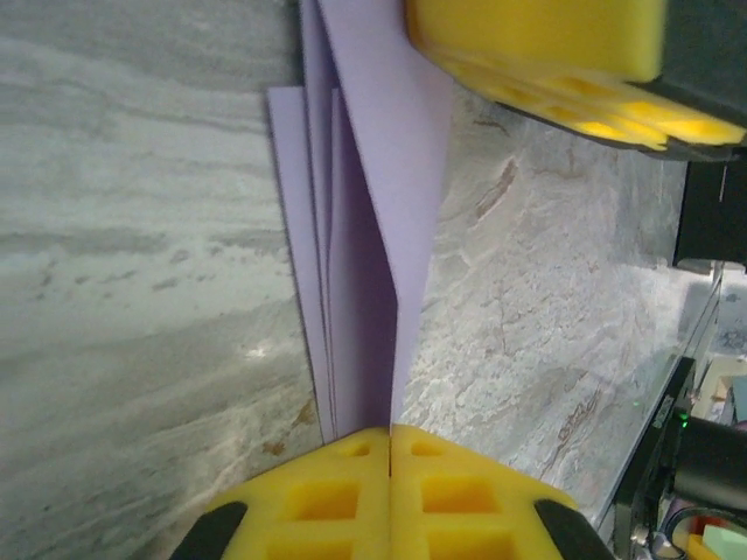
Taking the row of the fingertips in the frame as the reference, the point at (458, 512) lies below it.
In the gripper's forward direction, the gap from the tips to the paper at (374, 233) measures 14mm.
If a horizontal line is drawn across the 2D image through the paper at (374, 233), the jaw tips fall below it.
